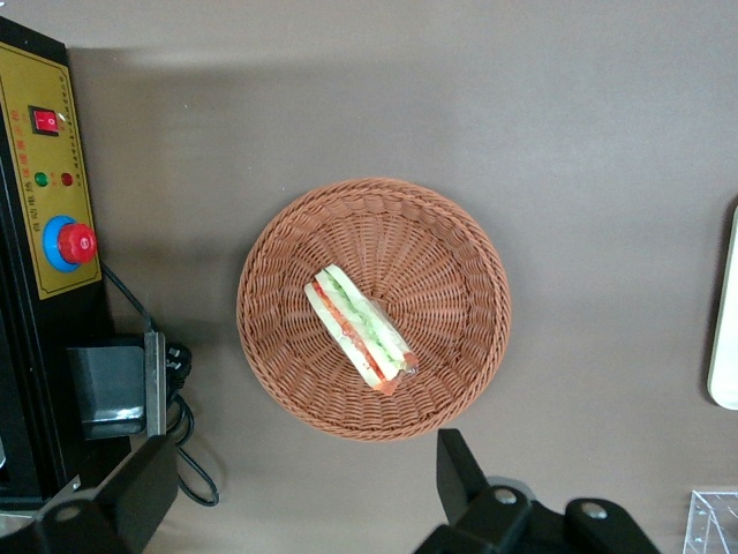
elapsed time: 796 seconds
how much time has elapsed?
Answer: 796 seconds
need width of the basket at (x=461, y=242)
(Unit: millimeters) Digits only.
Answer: 293
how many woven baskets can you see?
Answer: there's just one woven basket.
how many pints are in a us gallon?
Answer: there are 8 pints in a us gallon.
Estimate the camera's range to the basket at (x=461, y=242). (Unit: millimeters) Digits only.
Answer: 477
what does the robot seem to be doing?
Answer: it looks like it's either picking up a sandwich from a basket or has just put it there.
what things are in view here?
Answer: a wicker basket, a wrapped sandwich, a control box with a red button, a black cable, black gripper parts, a white object and a clear plastic item
